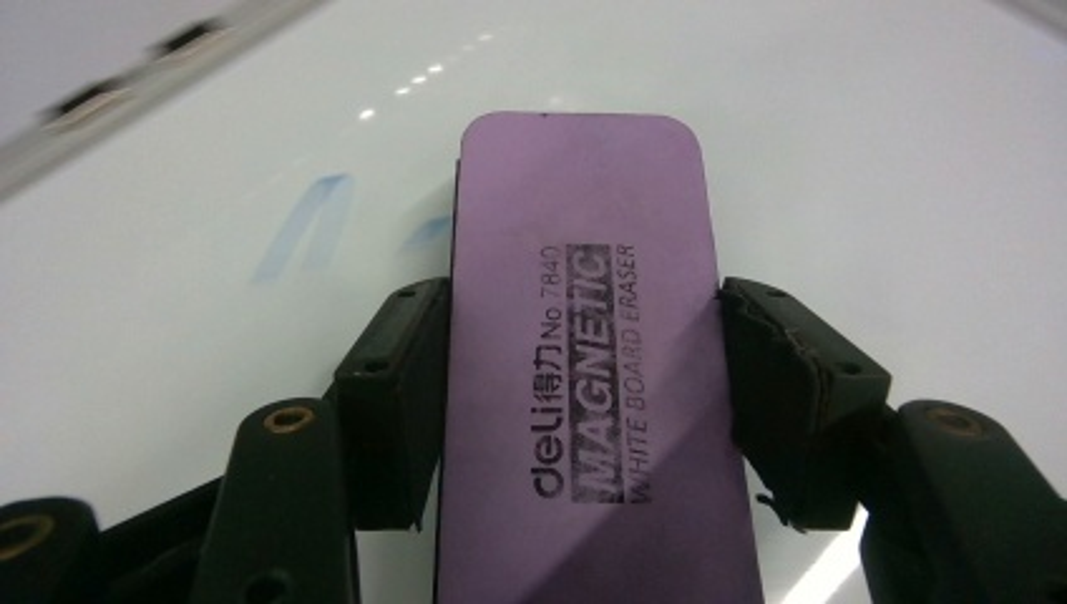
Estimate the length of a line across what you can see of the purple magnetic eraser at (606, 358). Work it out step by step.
Physical span: about 4.4 cm
Opposite edges: (451, 358), (723, 358)
Span in the image = 723 - 451 = 272 px
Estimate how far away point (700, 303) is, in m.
0.092
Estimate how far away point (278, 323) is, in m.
0.133
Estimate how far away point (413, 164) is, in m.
0.149
